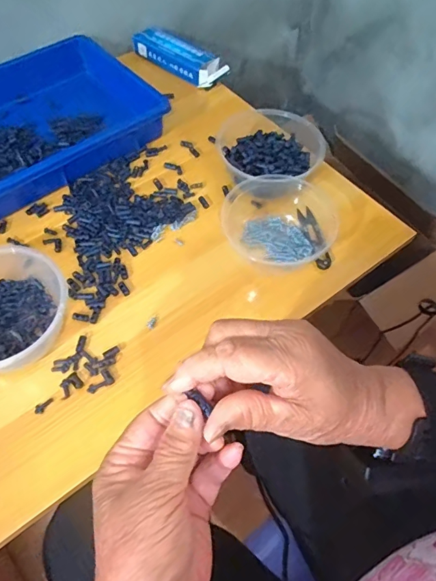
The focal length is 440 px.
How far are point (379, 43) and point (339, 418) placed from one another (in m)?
0.865

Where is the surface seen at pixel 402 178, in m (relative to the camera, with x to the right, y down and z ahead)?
(0.444, -0.271, 1.049)

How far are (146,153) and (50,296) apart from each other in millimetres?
271

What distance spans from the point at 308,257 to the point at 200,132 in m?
0.282

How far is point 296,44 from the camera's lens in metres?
1.029

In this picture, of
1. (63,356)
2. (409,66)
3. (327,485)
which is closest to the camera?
(327,485)

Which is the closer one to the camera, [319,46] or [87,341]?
[87,341]

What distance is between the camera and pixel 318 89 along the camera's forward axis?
1.099 metres

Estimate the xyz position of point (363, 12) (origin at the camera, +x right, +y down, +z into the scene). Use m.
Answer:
(0.292, -0.556, 0.871)

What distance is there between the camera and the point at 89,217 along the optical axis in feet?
1.892

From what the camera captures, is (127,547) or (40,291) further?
(40,291)

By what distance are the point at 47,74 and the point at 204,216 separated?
40.0 cm

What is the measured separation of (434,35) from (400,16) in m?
0.084

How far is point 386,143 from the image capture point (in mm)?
1014

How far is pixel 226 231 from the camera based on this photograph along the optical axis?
0.568 m

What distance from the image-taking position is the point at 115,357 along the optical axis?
475 mm

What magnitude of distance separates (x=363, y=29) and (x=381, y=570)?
0.937m

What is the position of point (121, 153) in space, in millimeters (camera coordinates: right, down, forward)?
(-139, -198, 629)

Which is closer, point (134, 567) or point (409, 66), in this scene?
point (134, 567)

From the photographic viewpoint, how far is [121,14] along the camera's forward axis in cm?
78.3

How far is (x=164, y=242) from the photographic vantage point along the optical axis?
56.3 cm

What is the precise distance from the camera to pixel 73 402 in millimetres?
450

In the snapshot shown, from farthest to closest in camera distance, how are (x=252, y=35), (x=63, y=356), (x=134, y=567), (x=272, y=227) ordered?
(x=252, y=35), (x=272, y=227), (x=63, y=356), (x=134, y=567)
